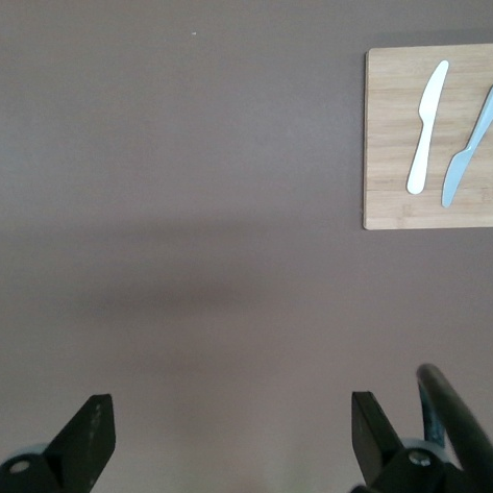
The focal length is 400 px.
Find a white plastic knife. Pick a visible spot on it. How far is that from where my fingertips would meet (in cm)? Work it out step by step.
Where the fingertips would meet: pixel (232, 398), depth ≈ 16.4 cm
White plastic knife: pixel (434, 89), depth ≈ 52.4 cm
Forward = object depth - fingertip depth = 52.4 - 16.4 = 36.0 cm
Right of the fingertips ≈ 24.0 cm
Down from the fingertips ≈ -27.3 cm
Total distance = sqrt(forward^2 + right^2 + down^2) = sqrt(36.0^2 + 24.0^2 + (-27.3)^2) = 51.2 cm
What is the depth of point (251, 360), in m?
0.619
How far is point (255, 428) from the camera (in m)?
0.641
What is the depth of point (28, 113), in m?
0.556
